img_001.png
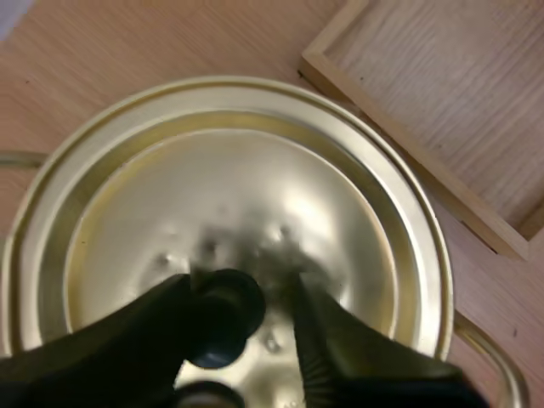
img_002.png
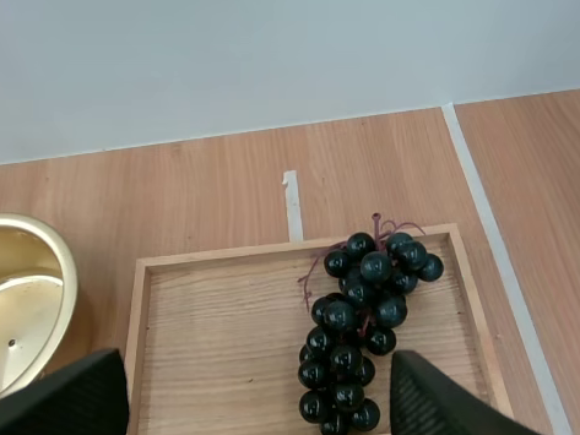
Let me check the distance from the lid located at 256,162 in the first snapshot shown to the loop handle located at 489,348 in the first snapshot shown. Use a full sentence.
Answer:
The distance from the lid located at 256,162 in the first snapshot shown to the loop handle located at 489,348 in the first snapshot shown is 18.3 centimetres.
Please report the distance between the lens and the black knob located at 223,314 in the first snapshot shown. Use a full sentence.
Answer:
In camera coordinates, the black knob located at 223,314 in the first snapshot shown has a depth of 10.9 centimetres.
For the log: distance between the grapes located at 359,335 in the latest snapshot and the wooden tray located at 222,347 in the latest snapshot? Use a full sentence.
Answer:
The segment joining the grapes located at 359,335 in the latest snapshot and the wooden tray located at 222,347 in the latest snapshot has a length of 10.8 centimetres.
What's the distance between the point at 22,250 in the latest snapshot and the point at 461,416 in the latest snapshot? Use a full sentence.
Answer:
In the real scene, the point at 22,250 in the latest snapshot and the point at 461,416 in the latest snapshot are separated by 40.3 centimetres, point to point.
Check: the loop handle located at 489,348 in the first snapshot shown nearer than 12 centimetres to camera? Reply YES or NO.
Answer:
NO.
